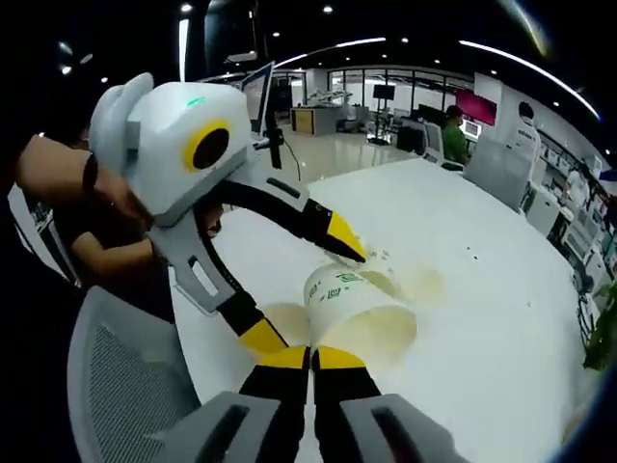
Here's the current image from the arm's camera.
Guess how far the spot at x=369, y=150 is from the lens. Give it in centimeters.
328.7
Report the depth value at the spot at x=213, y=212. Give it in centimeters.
14.7
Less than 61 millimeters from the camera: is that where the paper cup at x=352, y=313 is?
No
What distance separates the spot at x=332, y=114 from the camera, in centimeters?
393.7
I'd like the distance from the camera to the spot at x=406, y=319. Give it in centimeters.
10.7
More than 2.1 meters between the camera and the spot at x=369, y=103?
Yes
